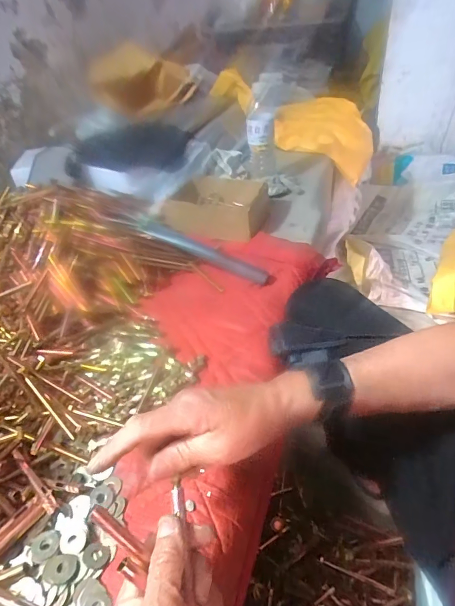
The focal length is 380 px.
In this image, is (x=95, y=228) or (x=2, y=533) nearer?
(x=2, y=533)

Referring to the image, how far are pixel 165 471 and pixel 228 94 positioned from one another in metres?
1.181

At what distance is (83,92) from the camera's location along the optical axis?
1522 mm

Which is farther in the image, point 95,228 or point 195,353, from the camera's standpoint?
point 95,228

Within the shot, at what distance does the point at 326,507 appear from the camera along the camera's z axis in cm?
69.9

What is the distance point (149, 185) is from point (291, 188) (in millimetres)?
336

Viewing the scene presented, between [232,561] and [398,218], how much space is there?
151.3cm

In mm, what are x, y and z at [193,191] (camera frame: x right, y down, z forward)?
(-77, -251, 847)

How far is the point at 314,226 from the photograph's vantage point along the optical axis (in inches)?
31.22

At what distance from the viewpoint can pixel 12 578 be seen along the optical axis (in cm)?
30.9

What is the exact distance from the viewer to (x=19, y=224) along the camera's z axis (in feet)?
2.348

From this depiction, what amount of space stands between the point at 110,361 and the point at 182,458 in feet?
0.851

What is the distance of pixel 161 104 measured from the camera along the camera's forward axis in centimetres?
115.8

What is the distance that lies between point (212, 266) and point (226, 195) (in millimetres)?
250

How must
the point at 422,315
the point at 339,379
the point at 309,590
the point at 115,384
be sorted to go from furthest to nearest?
the point at 422,315 → the point at 309,590 → the point at 115,384 → the point at 339,379

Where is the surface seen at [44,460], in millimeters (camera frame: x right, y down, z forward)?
(-194, 167, 402)

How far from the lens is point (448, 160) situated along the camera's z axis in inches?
61.97

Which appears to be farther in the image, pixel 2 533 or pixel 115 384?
pixel 115 384

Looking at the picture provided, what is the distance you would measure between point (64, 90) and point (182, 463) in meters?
1.641

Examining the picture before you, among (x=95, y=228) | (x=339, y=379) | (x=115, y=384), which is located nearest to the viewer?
(x=339, y=379)

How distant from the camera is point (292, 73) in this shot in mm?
2446

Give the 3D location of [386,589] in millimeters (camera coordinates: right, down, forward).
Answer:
(232, 420, 555)

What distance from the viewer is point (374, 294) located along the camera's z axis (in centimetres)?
120.9
